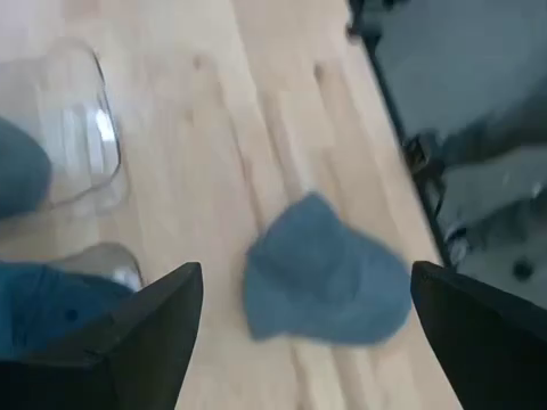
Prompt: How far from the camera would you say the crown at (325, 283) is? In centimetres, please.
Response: It's 42.2 centimetres away.

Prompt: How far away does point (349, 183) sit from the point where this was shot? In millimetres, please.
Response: Maybe 509 millimetres.

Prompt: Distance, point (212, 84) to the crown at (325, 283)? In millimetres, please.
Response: My estimate is 309 millimetres.

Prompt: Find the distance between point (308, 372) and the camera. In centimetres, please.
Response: About 43.3 centimetres from the camera.

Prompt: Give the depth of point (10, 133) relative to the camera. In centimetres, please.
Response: 38.5 centimetres.

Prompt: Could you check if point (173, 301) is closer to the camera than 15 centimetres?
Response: yep

